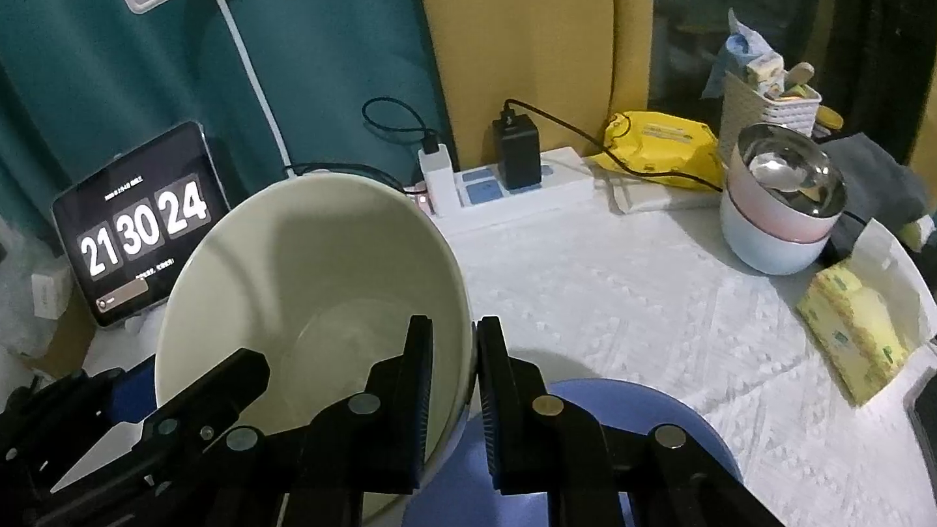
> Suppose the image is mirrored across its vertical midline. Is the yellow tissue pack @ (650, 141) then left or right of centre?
left
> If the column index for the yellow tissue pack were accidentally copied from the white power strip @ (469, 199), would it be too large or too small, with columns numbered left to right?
too small
